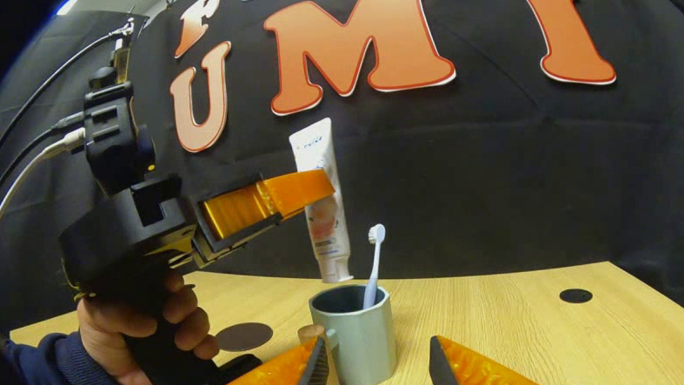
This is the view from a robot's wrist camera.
- how far is it the spot at pixel (472, 142) to the toothpaste at (326, 207)
Measure in metres. Just the number.
= 0.30
- How long would a straight line from the dark round coaster at (242, 335) to the cup at (357, 337) be, in metres? Just the number.
= 0.20
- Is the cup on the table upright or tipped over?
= It's upright.
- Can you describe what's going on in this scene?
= A person's hand holds a black gripper with orange fingers, which is gripping a white tube above a light wooden table. On the table stands a grey-green cup with a toothbrush in it, and the orange tips of another gripper show at the bottom edge. Behind it all is a black backdrop with large orange letters.
